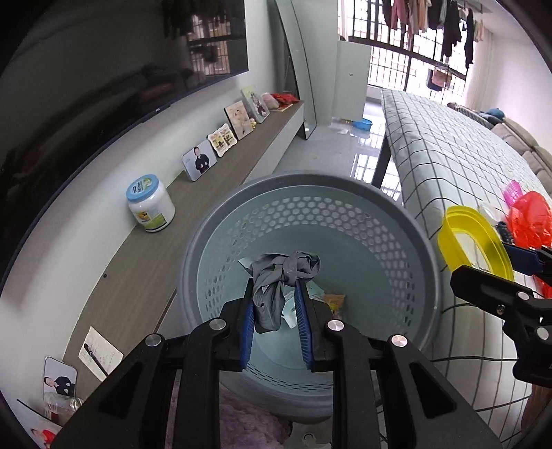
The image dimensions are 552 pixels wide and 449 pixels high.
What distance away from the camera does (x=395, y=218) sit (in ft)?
0.743

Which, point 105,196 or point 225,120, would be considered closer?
point 105,196

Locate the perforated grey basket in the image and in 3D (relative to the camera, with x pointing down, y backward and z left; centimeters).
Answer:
[362,221], at (-1.3, -27.5, -11.9)

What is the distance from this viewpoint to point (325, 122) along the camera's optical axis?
81.95 inches

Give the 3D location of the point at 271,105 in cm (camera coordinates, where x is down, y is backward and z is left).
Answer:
(-87.0, -129.2, 3.3)

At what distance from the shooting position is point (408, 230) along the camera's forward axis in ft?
0.691

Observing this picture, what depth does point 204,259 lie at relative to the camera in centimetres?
21.6

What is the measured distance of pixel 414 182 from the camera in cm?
27.0

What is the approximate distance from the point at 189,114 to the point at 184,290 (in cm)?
89.3

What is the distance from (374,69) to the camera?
2613 millimetres

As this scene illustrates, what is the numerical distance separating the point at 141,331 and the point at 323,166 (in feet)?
4.945

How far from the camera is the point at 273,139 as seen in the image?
3.429 ft

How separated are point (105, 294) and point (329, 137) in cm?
205.9

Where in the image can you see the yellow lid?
(483, 238)

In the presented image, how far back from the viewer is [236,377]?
0.126 metres

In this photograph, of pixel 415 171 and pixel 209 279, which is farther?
pixel 415 171

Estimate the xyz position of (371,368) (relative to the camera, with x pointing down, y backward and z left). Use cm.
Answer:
(5.2, -6.1, -3.6)

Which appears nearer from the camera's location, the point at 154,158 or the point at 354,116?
the point at 154,158

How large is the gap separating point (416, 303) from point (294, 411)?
0.163 meters
